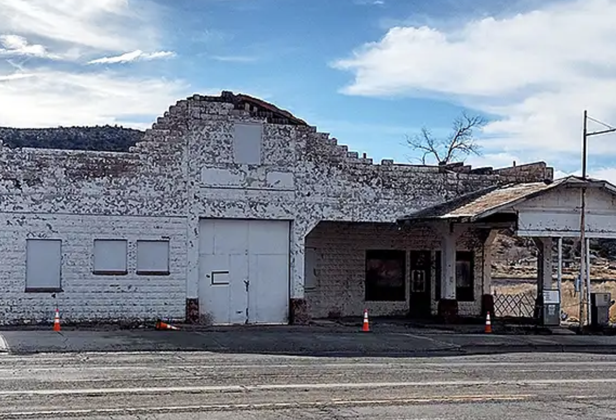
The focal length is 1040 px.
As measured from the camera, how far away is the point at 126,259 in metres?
27.6

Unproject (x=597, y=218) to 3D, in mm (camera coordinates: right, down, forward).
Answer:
(8548, 256, 30421)

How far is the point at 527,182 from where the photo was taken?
32772mm

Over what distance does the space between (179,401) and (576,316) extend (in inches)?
1110

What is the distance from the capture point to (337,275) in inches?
1347

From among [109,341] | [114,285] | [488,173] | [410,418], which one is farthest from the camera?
[488,173]

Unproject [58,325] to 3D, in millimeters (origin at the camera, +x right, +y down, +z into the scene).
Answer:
(-5985, 2755, 24940)

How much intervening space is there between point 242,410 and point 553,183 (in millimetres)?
18107

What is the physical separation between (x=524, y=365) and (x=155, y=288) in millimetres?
11311

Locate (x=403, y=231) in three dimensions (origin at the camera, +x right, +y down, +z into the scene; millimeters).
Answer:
(3231, 726, 34862)

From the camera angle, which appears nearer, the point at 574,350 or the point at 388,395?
the point at 388,395

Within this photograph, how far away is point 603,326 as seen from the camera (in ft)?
100

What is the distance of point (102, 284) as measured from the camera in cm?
2735

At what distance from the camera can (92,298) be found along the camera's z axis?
2723 cm

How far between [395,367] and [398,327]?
1027 cm

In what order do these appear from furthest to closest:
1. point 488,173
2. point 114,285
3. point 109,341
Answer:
point 488,173, point 114,285, point 109,341

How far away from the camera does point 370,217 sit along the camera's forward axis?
30804mm

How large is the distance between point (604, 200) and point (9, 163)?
664 inches

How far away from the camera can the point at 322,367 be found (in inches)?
739

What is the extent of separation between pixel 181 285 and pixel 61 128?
53.7m

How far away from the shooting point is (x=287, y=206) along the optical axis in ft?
96.8

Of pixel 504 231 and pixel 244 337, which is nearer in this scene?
pixel 244 337

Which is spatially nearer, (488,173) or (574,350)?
(574,350)
